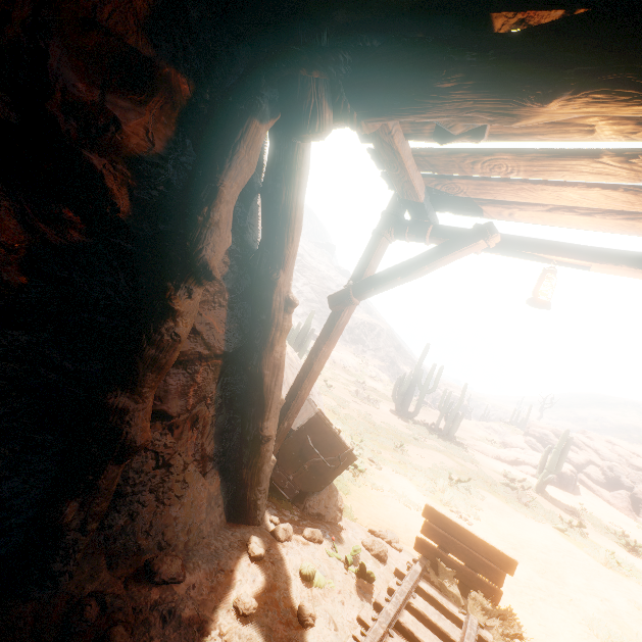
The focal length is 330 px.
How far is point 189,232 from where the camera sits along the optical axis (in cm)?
223

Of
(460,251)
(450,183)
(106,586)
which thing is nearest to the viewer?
(106,586)

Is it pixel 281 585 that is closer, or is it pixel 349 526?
pixel 281 585

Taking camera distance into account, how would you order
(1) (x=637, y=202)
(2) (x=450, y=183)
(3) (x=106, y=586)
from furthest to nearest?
1. (2) (x=450, y=183)
2. (1) (x=637, y=202)
3. (3) (x=106, y=586)

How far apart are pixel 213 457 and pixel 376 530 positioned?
343 cm

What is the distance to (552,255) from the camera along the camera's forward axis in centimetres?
349

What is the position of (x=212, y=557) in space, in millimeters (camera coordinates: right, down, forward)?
(-1009, 2207, 3024)

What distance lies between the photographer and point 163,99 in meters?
2.02

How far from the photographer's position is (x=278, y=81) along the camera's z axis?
217cm

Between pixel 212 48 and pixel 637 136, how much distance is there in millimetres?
2862

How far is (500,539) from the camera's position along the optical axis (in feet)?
27.1

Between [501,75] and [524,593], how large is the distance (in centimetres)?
821

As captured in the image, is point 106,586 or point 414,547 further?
point 414,547

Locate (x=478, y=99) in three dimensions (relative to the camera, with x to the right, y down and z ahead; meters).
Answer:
(0.86, -1.21, 1.80)

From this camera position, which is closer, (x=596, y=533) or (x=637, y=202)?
(x=637, y=202)

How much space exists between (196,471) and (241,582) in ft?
3.44

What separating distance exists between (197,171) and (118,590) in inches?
122

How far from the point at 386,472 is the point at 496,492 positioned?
6236 mm

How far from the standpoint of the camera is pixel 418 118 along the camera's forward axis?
2.10 metres

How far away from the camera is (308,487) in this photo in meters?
4.89

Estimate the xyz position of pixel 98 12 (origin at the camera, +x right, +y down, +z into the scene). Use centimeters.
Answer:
(-110, -152, 162)

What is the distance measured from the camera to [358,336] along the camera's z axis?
55.1 m

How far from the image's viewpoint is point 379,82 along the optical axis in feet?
6.68
